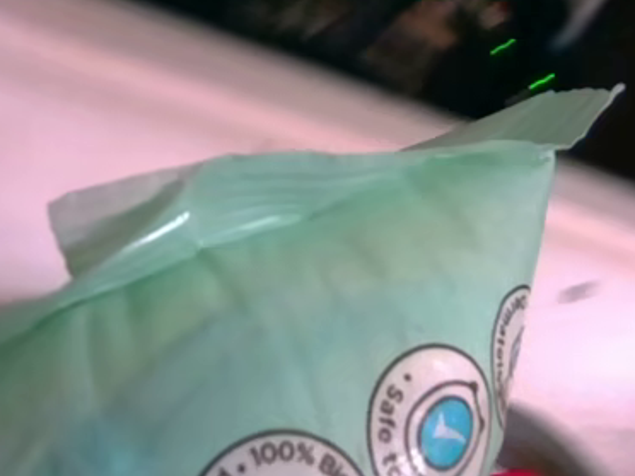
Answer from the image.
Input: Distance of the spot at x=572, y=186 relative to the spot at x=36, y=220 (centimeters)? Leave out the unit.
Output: 32.2
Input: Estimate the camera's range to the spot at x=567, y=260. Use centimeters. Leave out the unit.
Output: 36.4
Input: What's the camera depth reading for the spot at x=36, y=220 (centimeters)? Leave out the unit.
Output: 29.1
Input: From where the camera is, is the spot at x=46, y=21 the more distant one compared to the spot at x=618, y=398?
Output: nope
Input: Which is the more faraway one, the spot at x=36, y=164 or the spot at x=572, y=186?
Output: spot at x=572, y=186
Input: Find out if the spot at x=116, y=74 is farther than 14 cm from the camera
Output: yep
